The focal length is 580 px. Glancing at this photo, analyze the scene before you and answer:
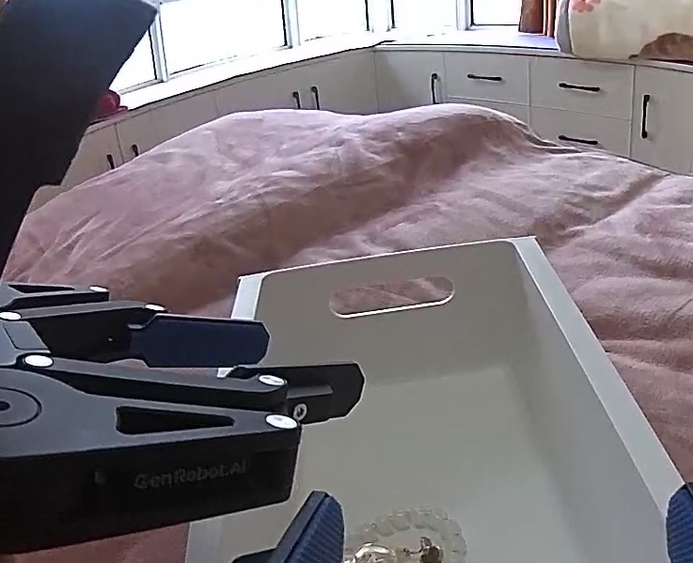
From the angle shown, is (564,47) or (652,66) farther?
(564,47)

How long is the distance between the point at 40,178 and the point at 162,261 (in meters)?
0.464

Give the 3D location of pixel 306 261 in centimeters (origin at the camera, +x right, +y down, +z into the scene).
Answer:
(-3.9, -1.9, 54.9)

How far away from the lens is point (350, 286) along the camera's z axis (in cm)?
36.5

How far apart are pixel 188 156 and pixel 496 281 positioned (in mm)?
852

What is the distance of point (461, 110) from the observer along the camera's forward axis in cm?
80.5

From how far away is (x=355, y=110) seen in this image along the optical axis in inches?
86.61

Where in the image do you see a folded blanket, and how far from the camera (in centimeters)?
[641,15], 130.8 centimeters

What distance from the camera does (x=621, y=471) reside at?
0.651ft

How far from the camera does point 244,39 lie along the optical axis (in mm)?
2510

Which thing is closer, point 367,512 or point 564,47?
point 367,512

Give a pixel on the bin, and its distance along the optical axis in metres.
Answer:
(583, 396), 0.240 metres

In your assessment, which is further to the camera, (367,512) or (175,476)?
(367,512)

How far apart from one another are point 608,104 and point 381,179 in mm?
1173

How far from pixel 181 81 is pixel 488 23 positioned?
1.381 meters

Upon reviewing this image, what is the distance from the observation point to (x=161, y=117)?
1.707 metres

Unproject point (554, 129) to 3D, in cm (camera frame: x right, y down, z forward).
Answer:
(63.4, -49.7, 170.8)

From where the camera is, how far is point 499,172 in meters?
0.693

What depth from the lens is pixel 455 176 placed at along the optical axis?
698 millimetres

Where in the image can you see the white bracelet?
(414, 546)
